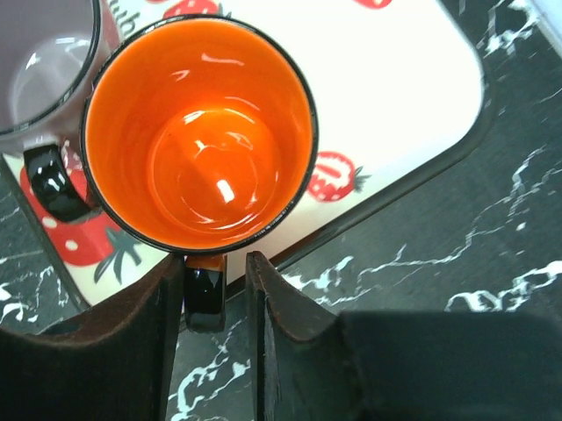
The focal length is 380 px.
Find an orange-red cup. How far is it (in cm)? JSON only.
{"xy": [199, 124], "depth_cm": 15.7}
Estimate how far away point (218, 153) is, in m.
0.158
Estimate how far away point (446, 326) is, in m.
0.034
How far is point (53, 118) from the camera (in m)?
0.142
